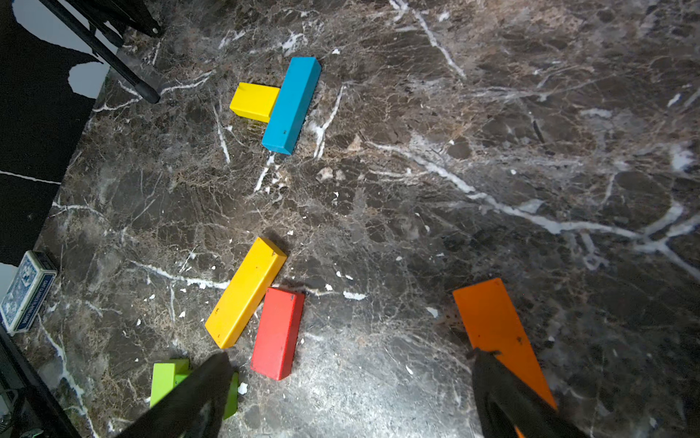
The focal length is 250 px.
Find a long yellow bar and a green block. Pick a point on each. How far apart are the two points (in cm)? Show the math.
Long yellow bar: at (245, 292), depth ≈ 21.1 cm
Green block: at (167, 379), depth ≈ 22.4 cm
Gap across the image ≈ 10.9 cm
Depth gap = 22.4 − 21.1 = 1.3 cm
Straight-line distance = √(gap across the image² + depth gap²) = √(10.9² + 1.3²) = 11.0 cm
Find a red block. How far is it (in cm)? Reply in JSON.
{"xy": [277, 334], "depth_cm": 19.2}
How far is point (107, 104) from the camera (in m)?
0.407
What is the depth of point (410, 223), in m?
0.186
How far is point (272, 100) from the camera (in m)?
0.246
